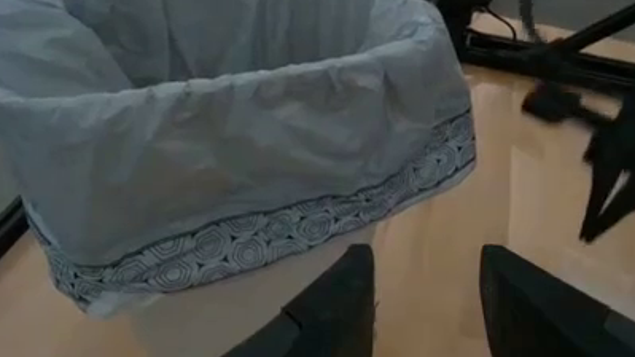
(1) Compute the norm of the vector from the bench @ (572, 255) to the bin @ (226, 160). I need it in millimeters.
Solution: Just about 424 millimeters.
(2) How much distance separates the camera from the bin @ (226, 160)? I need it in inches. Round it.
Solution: The camera is 10 inches from the bin @ (226, 160).
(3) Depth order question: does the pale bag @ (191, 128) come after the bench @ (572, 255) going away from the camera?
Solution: no
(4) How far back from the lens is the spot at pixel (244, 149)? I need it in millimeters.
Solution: 247 millimeters from the camera.
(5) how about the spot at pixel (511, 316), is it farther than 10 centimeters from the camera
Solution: no
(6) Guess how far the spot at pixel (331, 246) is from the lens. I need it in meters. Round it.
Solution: It's roughly 0.35 meters from the lens.
